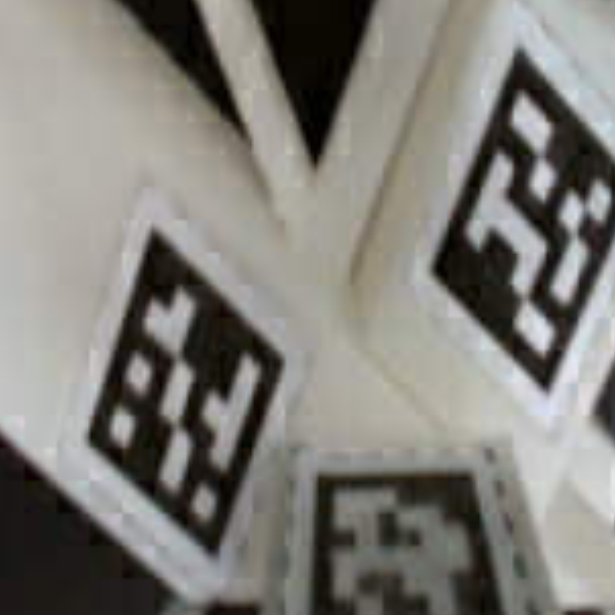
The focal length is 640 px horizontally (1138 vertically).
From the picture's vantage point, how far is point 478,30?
0.08 metres

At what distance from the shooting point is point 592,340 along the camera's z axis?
0.288 ft

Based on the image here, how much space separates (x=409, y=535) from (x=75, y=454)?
4.9 centimetres

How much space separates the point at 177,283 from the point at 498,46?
0.151ft

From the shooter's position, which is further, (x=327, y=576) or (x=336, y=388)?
(x=336, y=388)

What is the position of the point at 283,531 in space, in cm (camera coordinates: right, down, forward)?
(-0.3, 1.4, 7.3)

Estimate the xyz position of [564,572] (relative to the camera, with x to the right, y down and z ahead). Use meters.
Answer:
(0.039, 0.023, 0.095)

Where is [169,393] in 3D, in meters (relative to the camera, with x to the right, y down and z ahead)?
(-0.019, 0.007, 0.091)

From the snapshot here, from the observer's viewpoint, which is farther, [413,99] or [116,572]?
[116,572]

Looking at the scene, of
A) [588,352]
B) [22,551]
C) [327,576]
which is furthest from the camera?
[22,551]

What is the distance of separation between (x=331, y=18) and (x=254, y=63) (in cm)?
9.0

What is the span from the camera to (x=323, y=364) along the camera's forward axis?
90 mm

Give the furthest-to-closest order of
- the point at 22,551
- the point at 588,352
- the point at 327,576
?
the point at 22,551 > the point at 588,352 > the point at 327,576

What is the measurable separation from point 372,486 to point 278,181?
1.19 inches

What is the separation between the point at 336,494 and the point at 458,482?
0.049ft

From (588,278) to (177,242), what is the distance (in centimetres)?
5.6

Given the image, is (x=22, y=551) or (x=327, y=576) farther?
(x=22, y=551)

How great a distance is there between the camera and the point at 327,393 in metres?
0.09

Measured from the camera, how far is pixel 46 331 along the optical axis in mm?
90

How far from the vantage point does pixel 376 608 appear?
65 millimetres

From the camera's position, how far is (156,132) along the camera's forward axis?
8.7 cm

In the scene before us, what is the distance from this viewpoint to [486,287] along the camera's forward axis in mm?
87

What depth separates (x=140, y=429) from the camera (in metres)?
0.09
